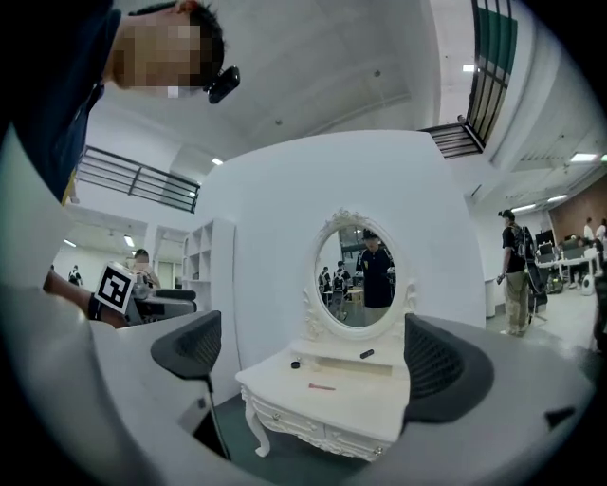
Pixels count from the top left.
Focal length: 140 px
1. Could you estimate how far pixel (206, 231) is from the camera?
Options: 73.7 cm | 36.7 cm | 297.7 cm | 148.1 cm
148.1 cm
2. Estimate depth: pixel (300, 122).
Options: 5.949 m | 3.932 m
3.932 m
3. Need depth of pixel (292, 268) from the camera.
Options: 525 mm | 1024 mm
1024 mm
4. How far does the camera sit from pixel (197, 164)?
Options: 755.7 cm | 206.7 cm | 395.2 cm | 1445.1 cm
395.2 cm
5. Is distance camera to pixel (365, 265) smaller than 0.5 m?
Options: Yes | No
No
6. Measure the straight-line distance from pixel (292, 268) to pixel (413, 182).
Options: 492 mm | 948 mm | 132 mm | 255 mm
948 mm
